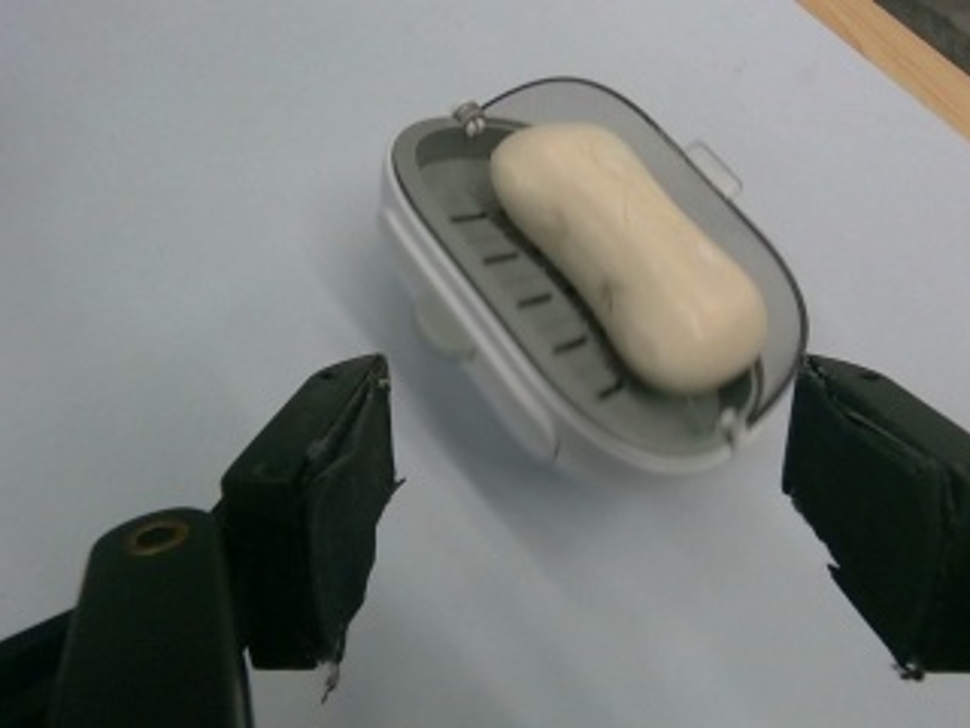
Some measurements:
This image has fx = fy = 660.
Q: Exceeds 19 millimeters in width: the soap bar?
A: Yes.
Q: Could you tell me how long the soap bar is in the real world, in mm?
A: 85
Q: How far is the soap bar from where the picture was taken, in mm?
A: 156
